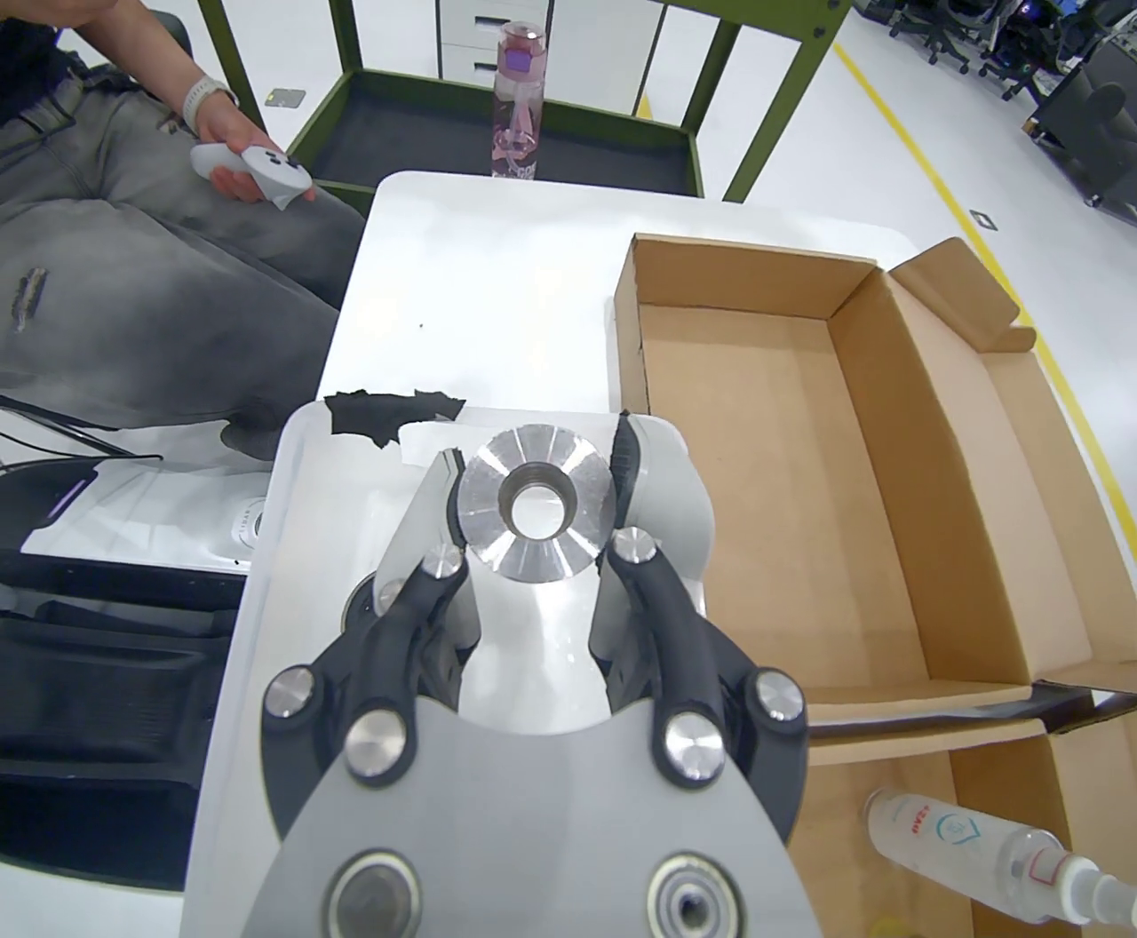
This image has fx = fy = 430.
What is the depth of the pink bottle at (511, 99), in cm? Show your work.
Physical size ≈ 7.2 cm
Edges: (494, 98), (543, 102)
Apparent size = √((543 − 494)² + (102 − 98)²) = 49 px
Distance from the camera = focal length × physical size / apparent size = 430 × 7.2 / 49 = 63.2 cm
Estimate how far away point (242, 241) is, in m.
0.458
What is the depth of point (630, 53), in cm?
137.3
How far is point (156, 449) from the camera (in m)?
0.540
